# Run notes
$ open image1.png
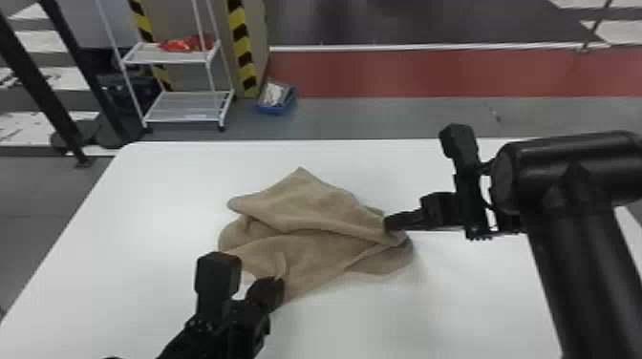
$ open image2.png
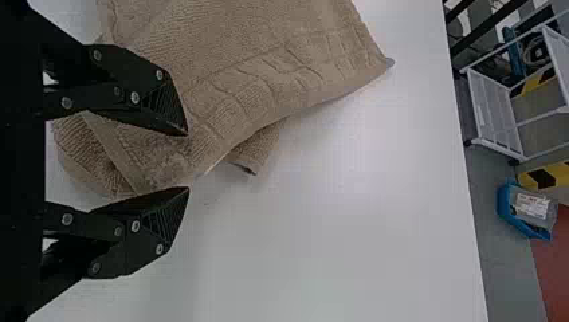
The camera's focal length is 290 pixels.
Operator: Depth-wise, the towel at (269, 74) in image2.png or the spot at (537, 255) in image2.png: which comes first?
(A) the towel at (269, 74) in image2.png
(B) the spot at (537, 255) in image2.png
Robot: (A) the towel at (269, 74) in image2.png
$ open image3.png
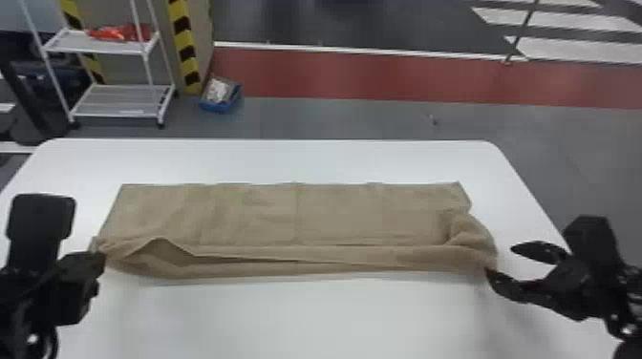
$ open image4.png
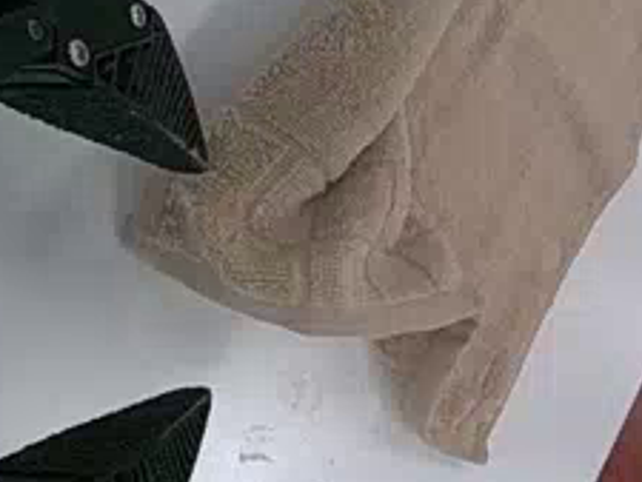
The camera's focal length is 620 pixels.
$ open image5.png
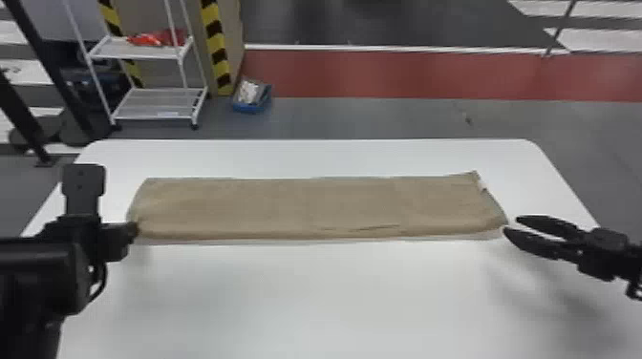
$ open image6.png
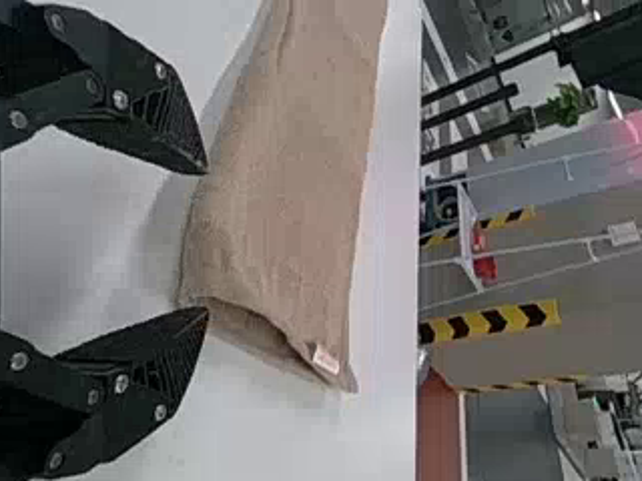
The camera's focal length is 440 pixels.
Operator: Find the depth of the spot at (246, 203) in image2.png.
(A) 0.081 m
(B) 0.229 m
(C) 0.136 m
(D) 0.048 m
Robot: (B) 0.229 m
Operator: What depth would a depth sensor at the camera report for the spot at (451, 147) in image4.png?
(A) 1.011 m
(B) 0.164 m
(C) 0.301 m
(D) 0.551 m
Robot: (C) 0.301 m
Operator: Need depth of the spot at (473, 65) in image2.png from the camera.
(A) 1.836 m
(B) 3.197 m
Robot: (A) 1.836 m
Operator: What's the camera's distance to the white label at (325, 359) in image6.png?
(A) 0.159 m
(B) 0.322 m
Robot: (B) 0.322 m
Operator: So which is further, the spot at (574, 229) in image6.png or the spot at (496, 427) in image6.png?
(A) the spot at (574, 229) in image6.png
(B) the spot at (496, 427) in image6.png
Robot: (B) the spot at (496, 427) in image6.png
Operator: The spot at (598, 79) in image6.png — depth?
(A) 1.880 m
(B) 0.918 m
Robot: (A) 1.880 m
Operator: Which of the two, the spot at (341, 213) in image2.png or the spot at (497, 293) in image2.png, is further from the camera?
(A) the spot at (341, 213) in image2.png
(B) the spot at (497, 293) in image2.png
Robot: (B) the spot at (497, 293) in image2.png
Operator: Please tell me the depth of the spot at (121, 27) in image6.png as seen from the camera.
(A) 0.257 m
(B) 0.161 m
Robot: (A) 0.257 m
